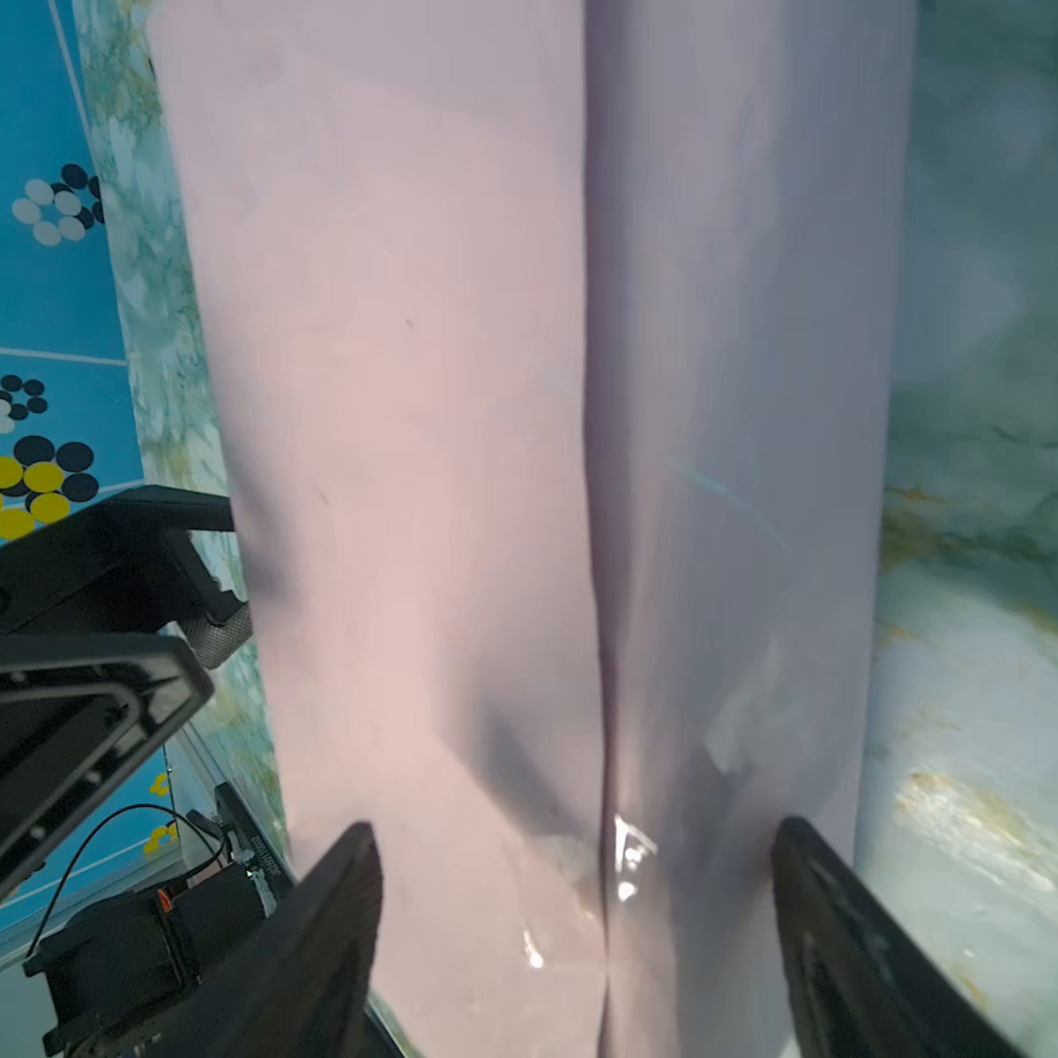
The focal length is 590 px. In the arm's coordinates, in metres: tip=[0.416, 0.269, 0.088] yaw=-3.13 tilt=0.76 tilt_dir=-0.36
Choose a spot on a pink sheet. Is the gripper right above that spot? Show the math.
Pink sheet: at (406, 200)
Going straight down, the gripper lands at: (576, 843)
Gap right in the picture ≈ -0.017 m
Gap up in the picture ≈ 0.090 m
Picture right, in the arm's axes = (cos(yaw), sin(yaw)) = (cos(-3.13), sin(-3.13)) = (-1.000, -0.012)
Picture up, in the arm's axes = (-sin(yaw), cos(yaw)) = (0.012, -1.000)
Move = gap right × picture right + gap up × picture up = -0.017 × (-1.000, -0.012) + 0.090 × (0.012, -1.000) = (0.018, -0.090) m
New position = tip + move = (0.416, 0.269) + (0.018, -0.090) = (0.434, 0.179) m
Length of the move = √(0.018² + (-0.090)²) = 0.092 m
Lined up (within 0.02 m)? 0.092 ≥ 0.02, so no
